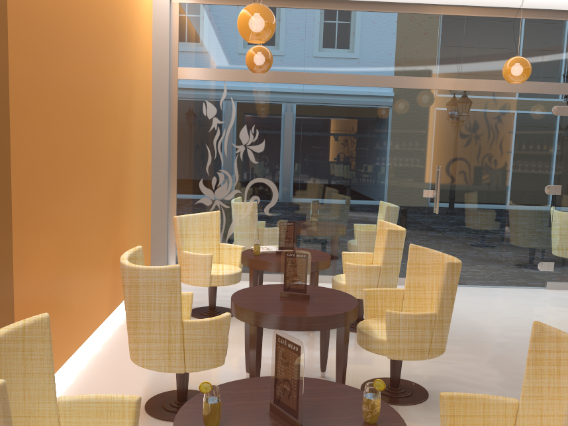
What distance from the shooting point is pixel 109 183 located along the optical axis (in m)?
5.31

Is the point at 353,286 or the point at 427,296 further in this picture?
the point at 353,286

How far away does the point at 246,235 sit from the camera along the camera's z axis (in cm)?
746

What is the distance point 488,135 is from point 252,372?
199 inches

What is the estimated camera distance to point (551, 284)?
25.1 ft

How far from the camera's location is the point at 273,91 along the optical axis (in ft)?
23.9

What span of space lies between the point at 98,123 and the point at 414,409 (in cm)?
334

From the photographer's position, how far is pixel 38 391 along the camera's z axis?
2.25 meters

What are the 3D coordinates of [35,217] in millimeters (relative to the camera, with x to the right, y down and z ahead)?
(-1527, 31, 3608)

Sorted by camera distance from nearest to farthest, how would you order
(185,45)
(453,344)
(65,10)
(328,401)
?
(328,401), (65,10), (453,344), (185,45)

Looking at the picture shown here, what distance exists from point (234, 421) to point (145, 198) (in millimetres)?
5097

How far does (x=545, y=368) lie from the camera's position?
237 cm

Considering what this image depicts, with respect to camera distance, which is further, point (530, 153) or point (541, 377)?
point (530, 153)

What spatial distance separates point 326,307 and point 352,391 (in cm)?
133

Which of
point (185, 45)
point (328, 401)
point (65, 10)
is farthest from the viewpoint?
point (185, 45)

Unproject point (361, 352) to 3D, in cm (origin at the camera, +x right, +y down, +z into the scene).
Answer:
(65, 119, 496)

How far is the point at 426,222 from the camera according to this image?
7512 millimetres

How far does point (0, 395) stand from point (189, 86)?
236 inches

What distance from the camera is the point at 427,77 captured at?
24.0 feet

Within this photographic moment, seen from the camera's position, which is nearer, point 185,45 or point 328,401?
point 328,401

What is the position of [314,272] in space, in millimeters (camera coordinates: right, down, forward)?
(283, 545, 5383)

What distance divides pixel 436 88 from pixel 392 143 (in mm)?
870

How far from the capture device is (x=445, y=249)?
756cm
